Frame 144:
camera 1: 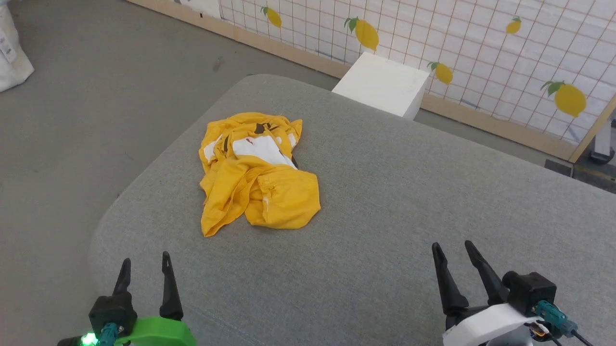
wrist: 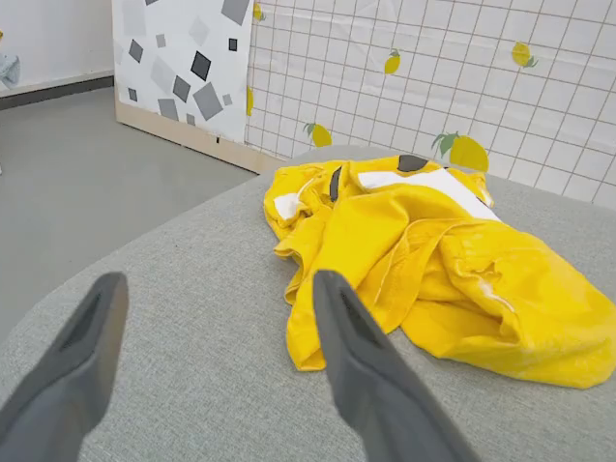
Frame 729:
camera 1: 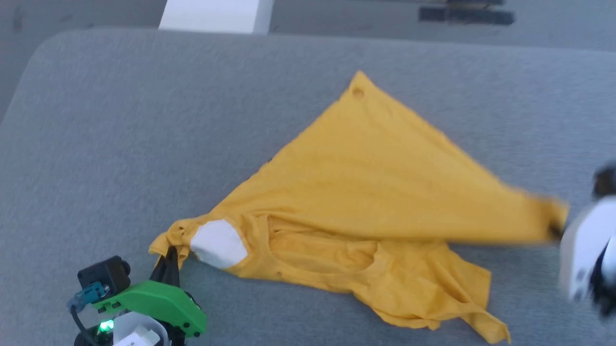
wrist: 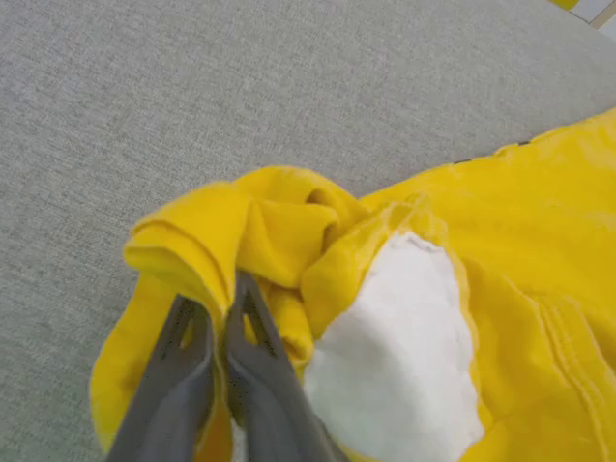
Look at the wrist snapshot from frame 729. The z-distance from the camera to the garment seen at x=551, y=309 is 179 millimeters.
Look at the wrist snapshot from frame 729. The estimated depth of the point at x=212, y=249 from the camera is 92 millimeters.
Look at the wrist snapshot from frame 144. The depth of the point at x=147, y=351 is 278 millimeters.
